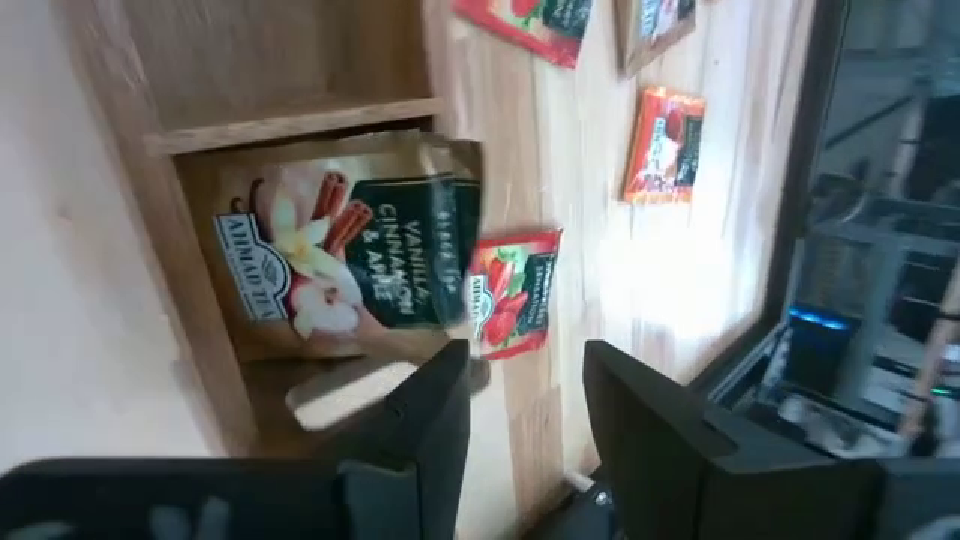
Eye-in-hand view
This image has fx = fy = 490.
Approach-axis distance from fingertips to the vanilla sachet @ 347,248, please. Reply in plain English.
The axial distance from the jaws to the vanilla sachet @ 347,248 is 2.4 centimetres.

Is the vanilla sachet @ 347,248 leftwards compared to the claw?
Yes

